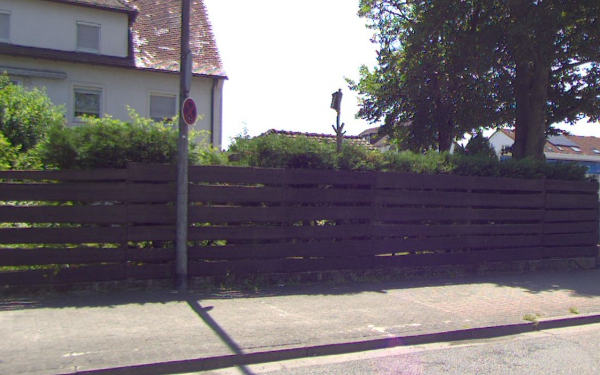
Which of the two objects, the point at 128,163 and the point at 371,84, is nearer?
the point at 128,163

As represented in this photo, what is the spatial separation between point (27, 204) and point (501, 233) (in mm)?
8533

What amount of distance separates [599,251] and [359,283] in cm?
706

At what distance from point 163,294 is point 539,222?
7759 millimetres

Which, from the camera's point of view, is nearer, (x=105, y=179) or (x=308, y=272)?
(x=105, y=179)

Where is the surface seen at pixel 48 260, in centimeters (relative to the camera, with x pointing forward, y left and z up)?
(878, 337, -95)

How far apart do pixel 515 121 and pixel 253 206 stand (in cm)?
1075

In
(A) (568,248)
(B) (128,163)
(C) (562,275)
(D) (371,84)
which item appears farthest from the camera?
(D) (371,84)

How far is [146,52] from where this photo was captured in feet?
92.7

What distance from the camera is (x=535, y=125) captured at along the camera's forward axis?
16842 millimetres

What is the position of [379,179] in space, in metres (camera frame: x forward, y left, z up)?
(10.63, -1.42, 0.14)

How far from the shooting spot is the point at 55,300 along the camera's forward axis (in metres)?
8.29

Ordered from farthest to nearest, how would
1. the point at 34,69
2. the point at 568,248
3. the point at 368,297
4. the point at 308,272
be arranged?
the point at 34,69
the point at 568,248
the point at 308,272
the point at 368,297

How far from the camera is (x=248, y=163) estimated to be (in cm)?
1019

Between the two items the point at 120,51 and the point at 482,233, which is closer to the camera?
the point at 482,233

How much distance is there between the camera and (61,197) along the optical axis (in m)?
8.82

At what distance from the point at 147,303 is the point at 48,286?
162cm

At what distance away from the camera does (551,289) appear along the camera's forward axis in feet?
30.2

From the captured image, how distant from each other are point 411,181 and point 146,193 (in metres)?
4.61

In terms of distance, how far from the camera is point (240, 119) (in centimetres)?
1494

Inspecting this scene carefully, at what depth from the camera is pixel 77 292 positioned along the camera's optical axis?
884 cm

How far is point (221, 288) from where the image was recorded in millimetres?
9334

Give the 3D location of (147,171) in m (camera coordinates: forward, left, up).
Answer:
(9.30, 2.20, 0.23)
